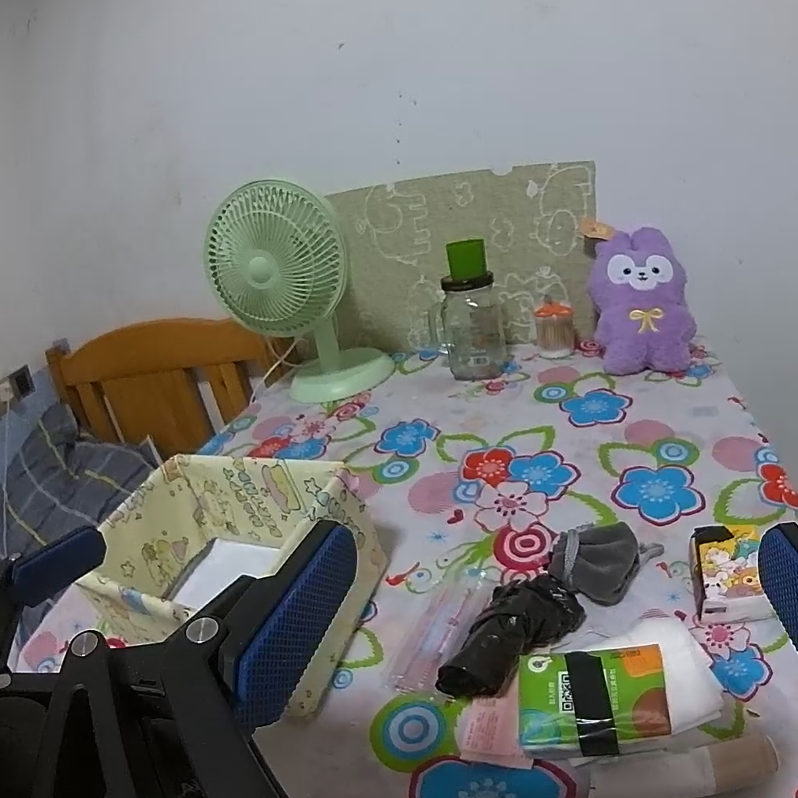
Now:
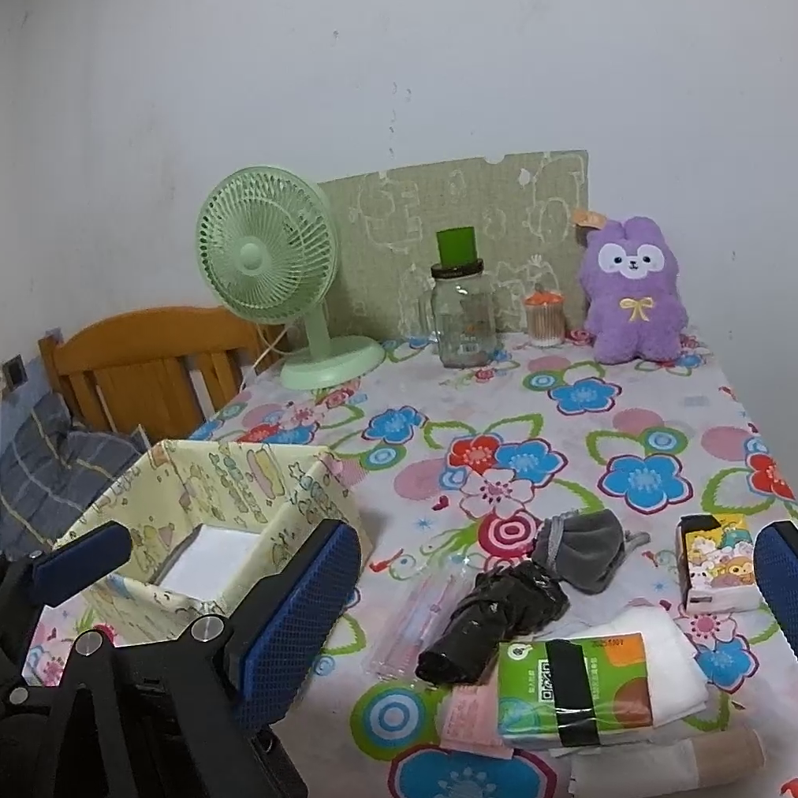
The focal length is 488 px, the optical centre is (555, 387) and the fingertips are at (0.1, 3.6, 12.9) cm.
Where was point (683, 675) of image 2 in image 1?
[698, 684]
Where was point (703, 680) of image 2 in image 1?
[718, 688]
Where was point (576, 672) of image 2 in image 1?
[595, 683]
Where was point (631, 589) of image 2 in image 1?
[645, 600]
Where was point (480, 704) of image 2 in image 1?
[499, 716]
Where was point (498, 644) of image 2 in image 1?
[518, 657]
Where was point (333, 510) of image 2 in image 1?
[350, 525]
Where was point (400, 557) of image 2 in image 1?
[416, 570]
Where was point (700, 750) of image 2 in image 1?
[716, 757]
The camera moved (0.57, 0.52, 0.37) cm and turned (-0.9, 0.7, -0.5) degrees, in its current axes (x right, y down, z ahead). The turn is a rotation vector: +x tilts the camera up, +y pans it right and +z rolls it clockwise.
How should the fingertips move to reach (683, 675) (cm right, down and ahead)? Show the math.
Match in image 1: (698, 684)
Lens distortion: too large to triangulate
Depth by eye ≈ 21.7 cm
Right of the camera ≈ 6.7 cm
Down from the camera ≈ 15.1 cm
Offset = (right, down, depth) − fingertips = (6.7, 15.1, 21.7) − (0.1, 3.6, 12.9) = (6.6, 11.5, 8.8) cm
Between the fingers? no
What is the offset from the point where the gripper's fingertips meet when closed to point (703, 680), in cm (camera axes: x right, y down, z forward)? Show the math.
Match in image 1: (718, 688)
Lens distortion: too large to triangulate
Depth by eye ≈ 21.7 cm
Right of the camera ≈ 7.9 cm
Down from the camera ≈ 15.6 cm
Offset = (right, down, depth) − fingertips = (7.9, 15.6, 21.7) − (0.1, 3.6, 12.9) = (7.8, 12.0, 8.8) cm
Between the fingers? no
